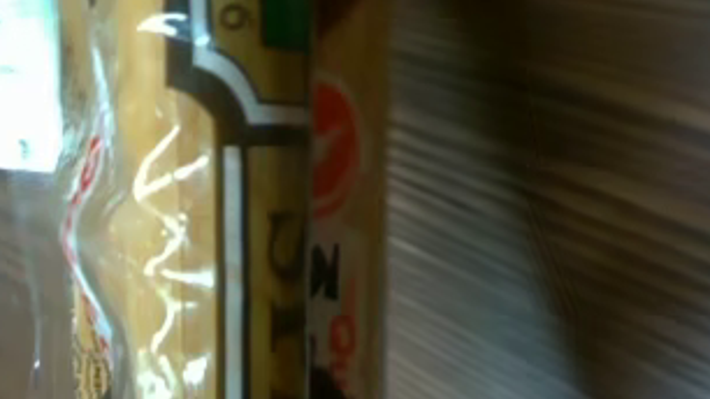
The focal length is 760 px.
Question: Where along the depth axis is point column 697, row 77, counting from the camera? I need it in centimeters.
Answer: Approximately 12.9 centimeters.

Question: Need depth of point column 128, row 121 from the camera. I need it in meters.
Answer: 0.067 meters from the camera.

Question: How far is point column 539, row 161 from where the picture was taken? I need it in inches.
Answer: Point column 539, row 161 sits about 5.9 inches away.

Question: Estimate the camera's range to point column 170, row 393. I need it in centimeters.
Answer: Point column 170, row 393 sits about 6.8 centimeters away.

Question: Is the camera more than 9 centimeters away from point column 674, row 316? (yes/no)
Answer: Yes

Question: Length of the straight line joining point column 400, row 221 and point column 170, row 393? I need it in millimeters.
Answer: Close to 110 millimeters.

